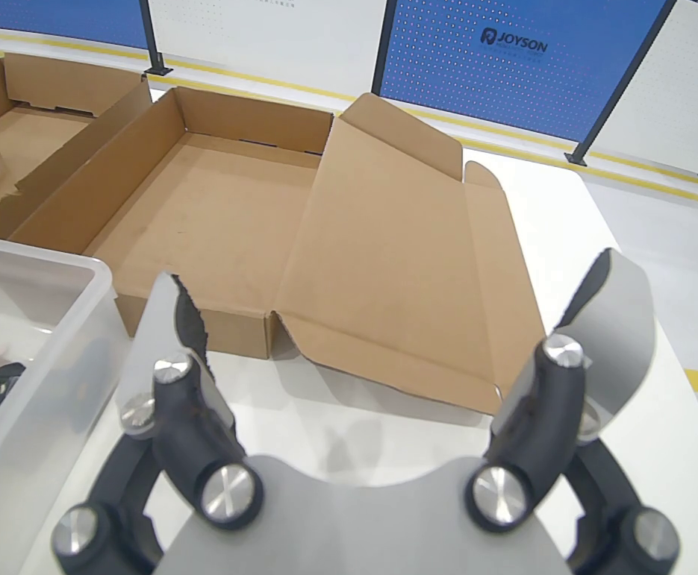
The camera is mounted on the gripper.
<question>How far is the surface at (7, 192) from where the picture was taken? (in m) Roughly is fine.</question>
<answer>Approximately 0.38 m</answer>
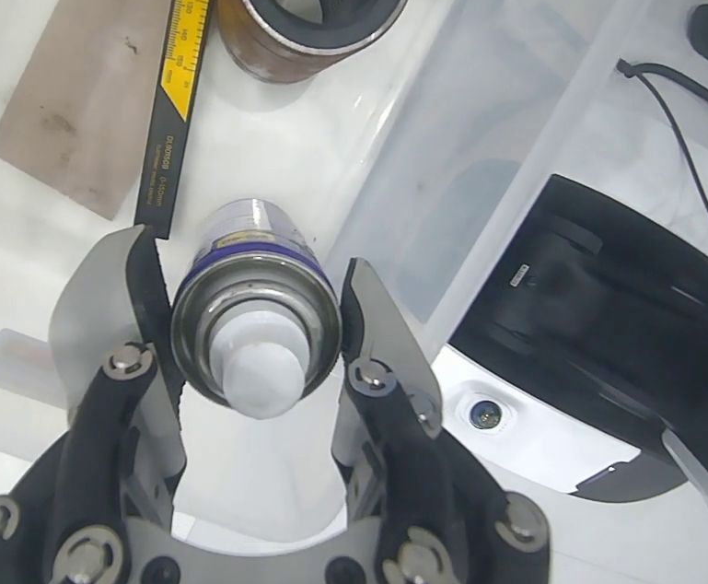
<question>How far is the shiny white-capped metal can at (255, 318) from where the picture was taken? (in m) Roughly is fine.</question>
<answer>Approximately 0.10 m</answer>
